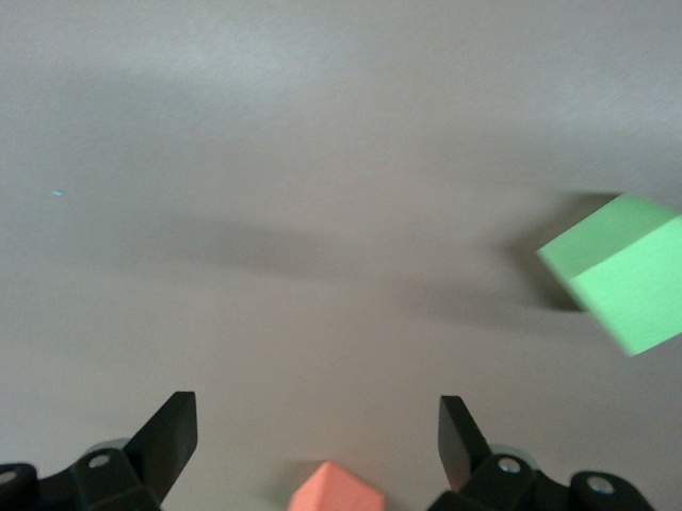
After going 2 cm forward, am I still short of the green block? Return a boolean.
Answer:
true
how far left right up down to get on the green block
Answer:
Move 15.3 cm right and 5.7 cm up.
